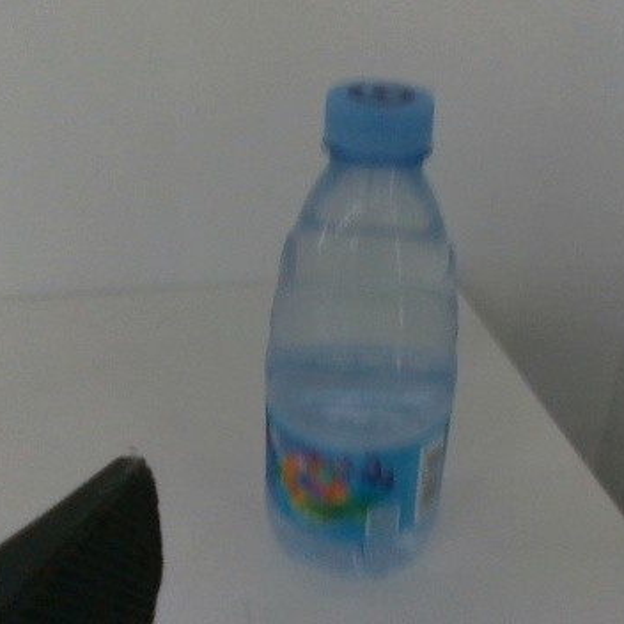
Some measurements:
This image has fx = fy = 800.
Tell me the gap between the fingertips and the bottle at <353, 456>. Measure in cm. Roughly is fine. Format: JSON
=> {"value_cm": 14}
